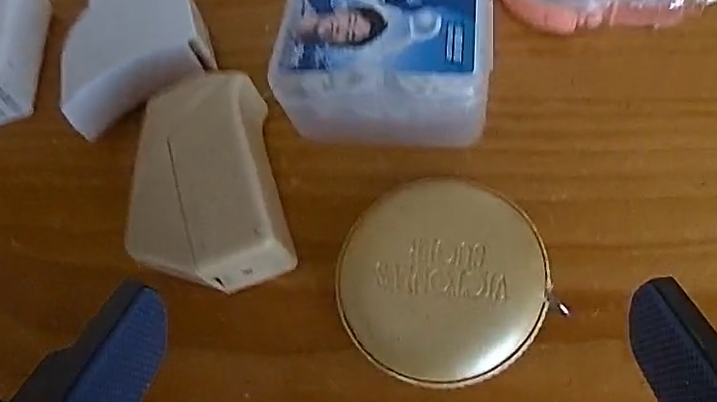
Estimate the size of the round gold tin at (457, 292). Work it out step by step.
Physical size ≈ 5.3 cm
Edge pixels: (351, 229), (534, 338)
Size in the image = √((534 - 351)² + (338 - 229)²) = 213 px
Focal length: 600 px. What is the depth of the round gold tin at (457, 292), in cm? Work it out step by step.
Depth = focal length · physical size / size in the image = 600 · 5.3 / 213 = 14.9 cm
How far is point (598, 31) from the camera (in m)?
0.191
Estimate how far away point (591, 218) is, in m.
0.160
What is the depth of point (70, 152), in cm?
19.5
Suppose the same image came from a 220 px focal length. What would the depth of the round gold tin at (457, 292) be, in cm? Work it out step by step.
Depth = focal length · physical size / size in the image = 220 · 5.3 / 213 = 5.5 cm
